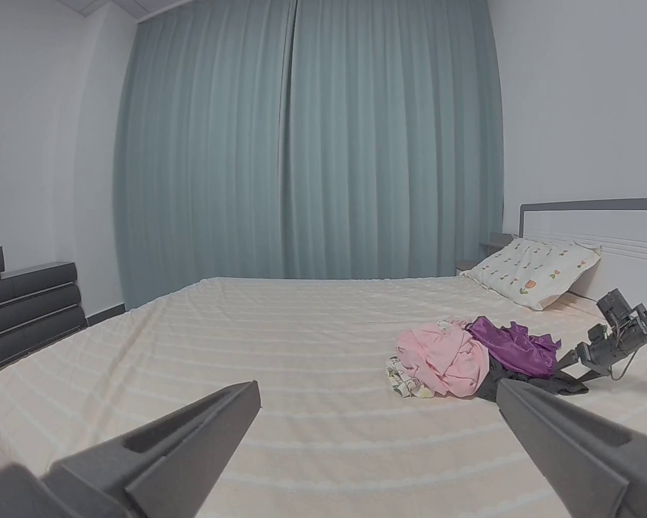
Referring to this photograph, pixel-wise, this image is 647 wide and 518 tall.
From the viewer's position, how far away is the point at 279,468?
0.338m

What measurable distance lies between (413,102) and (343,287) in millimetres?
1388

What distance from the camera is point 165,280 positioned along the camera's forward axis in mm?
2177

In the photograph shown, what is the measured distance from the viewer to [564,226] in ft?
3.010

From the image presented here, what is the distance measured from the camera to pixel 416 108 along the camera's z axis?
1.624 meters

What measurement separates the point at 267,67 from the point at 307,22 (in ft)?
1.621

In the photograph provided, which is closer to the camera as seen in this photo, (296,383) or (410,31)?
(296,383)

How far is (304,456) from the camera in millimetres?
361

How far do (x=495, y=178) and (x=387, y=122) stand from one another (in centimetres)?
90.1

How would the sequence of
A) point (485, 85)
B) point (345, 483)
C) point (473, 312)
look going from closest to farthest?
point (345, 483)
point (473, 312)
point (485, 85)

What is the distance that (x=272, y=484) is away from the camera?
0.307 m

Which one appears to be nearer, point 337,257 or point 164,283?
point 337,257

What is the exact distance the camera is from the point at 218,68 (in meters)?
1.825

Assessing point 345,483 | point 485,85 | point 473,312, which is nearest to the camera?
point 345,483

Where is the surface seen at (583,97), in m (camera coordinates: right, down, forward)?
(1.136, -0.760, 0.695)

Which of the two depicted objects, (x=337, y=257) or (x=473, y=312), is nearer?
(x=473, y=312)

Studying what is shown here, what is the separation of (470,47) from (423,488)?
248.3 centimetres

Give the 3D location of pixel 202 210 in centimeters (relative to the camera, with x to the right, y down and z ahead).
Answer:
(-96.4, -37.1, 201.1)

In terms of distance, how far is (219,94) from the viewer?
1852 mm

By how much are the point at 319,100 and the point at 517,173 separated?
147.7 cm

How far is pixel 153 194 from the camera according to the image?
6.804 ft

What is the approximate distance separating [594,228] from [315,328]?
3.938 ft

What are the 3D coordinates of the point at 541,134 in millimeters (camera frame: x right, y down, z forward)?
(1207, -729, 1075)
